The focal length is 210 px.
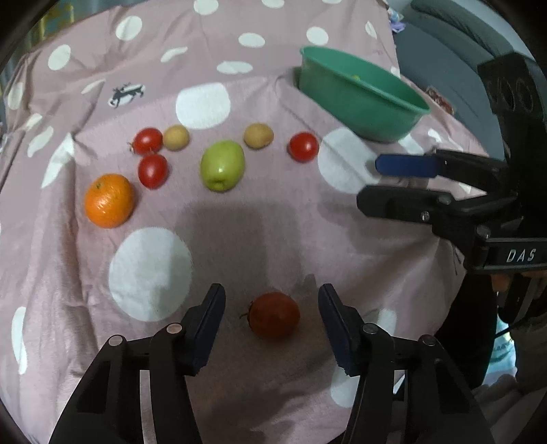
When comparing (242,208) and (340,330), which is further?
(242,208)

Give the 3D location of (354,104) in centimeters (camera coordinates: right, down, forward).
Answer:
(9.2, -14.3, 18.8)

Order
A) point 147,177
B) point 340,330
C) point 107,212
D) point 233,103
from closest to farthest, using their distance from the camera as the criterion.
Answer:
point 340,330
point 107,212
point 147,177
point 233,103

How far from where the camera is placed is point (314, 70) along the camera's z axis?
187mm

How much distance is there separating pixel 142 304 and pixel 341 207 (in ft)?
0.570

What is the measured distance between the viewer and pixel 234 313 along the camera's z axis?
126mm

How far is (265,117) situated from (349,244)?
16.9cm

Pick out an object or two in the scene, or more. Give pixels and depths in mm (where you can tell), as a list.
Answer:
- grey sofa (444, 51)
- green fruit (223, 165): 147 mm
- pink dotted cloth (239, 239): 151 mm
- lone red tomato (274, 319): 107 mm

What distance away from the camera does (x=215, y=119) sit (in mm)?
212

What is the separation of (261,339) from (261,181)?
0.125 meters

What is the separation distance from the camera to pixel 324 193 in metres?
0.181

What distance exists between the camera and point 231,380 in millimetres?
103

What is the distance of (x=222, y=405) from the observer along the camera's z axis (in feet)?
0.306

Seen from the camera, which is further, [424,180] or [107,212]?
[424,180]

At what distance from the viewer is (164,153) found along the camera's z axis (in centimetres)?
17.9

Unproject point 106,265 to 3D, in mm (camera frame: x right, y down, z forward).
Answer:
(-123, 24, 120)

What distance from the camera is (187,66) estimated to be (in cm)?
28.0

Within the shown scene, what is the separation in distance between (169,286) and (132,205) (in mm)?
70
